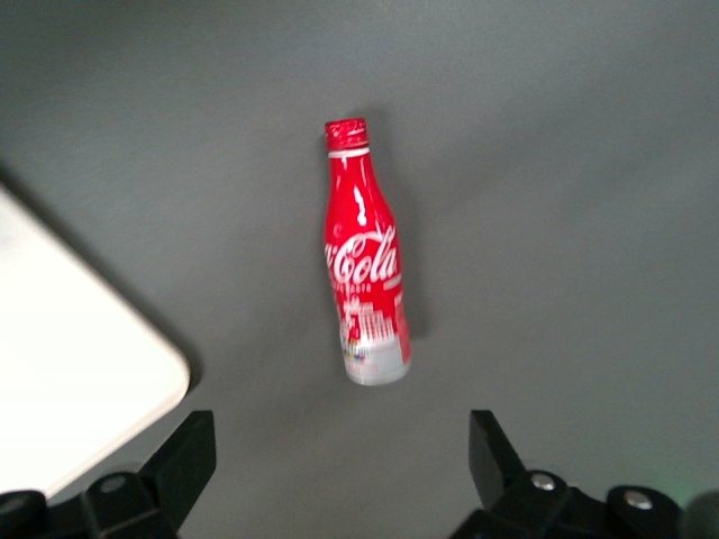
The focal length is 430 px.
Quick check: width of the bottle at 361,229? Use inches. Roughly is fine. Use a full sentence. A gripper closing on the bottle at 361,229 needs an opening of about 2 in.
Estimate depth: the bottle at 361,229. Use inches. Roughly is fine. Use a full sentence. The depth of the bottle at 361,229 is 11 in.
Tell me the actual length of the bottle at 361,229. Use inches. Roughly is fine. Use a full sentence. The longest measurement of the bottle at 361,229 is around 7 in.
